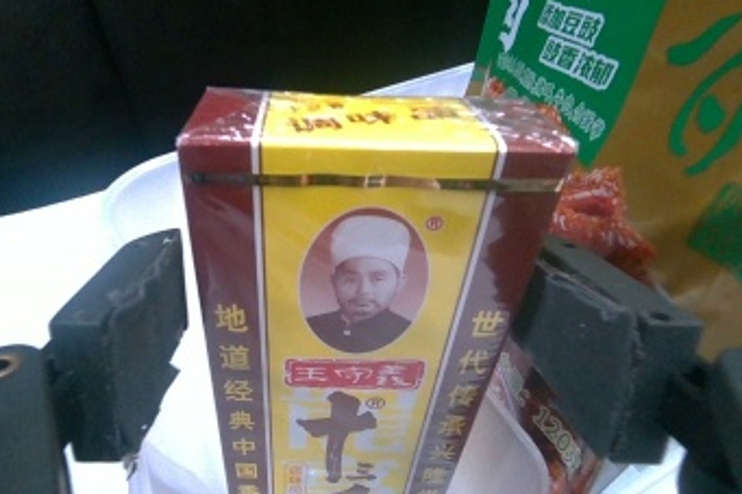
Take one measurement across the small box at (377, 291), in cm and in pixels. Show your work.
Physical size ≈ 5.0 cm
Opposite edges: (201, 291), (523, 291)
Size in the image = 523 - 201 = 322 px
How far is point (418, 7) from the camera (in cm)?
119.9
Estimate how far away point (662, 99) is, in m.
0.09
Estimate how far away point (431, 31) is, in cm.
125.4
